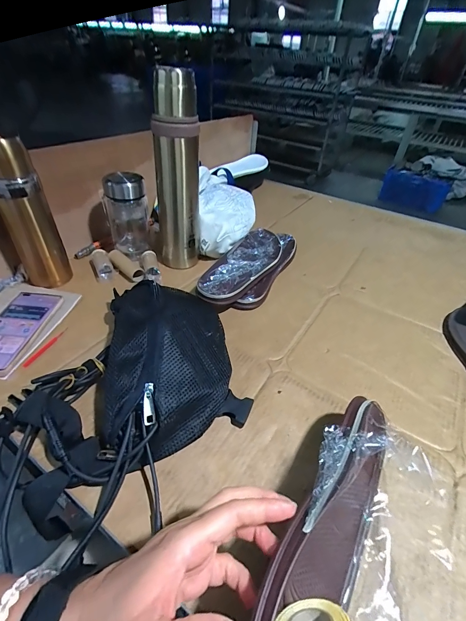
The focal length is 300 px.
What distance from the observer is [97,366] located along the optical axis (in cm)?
39.7

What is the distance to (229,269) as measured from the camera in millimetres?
563

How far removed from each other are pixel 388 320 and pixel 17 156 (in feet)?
2.14

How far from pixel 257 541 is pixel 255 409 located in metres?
0.17

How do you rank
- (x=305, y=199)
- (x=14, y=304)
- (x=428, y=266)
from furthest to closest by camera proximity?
1. (x=305, y=199)
2. (x=428, y=266)
3. (x=14, y=304)

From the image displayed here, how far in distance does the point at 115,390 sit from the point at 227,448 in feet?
0.48

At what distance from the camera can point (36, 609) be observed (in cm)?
19.1

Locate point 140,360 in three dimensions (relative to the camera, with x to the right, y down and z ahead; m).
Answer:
(-0.107, 0.058, 0.355)

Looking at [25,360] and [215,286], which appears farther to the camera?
[215,286]

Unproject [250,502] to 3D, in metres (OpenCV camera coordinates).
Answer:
(0.013, 0.140, 0.223)

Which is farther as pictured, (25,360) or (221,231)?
(221,231)

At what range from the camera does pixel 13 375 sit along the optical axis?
405 mm

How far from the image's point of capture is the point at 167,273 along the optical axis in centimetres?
62.6

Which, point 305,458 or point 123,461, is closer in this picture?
point 123,461

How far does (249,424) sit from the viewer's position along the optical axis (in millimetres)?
379

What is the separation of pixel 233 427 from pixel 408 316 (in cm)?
39.7

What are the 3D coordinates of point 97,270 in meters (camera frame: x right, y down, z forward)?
(-0.258, -0.075, 0.580)

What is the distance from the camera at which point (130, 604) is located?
0.17 metres

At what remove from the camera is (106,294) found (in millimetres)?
544

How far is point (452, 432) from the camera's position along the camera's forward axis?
1.274 ft

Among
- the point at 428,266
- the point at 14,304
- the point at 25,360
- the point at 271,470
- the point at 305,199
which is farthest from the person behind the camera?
the point at 305,199

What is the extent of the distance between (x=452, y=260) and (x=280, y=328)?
49.5 centimetres

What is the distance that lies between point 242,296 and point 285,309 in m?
0.08
